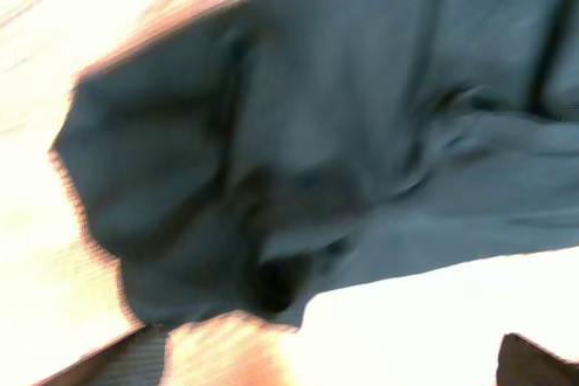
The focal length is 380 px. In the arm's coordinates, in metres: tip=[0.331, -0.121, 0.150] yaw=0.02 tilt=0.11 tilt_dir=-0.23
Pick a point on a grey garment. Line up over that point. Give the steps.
Grey garment: at (333, 144)
Going straight down, the gripper lands at: (304, 150)
Gap right in the picture ≈ 0.018 m
Gap up in the picture ≈ 0.003 m
Picture right, in the arm's axes = (cos(yaw), sin(yaw)) = (cos(0.02), sin(0.02)) = (1.000, 0.020)
Picture up, in the arm's axes = (-sin(yaw), cos(yaw)) = (-0.020, 1.000)
Move = gap right · picture right + gap up · picture up = 0.018 · (1.000, 0.020) + 0.003 · (-0.020, 1.000) = (0.018, 0.003) m
New position = tip + move = (0.331, -0.121) + (0.018, 0.003) = (0.349, -0.118) m
Distance to move = √(0.018² + 0.003²) = 0.018 m
Lined up already (within 0.02 m)? 0.018 < 0.02, so yes
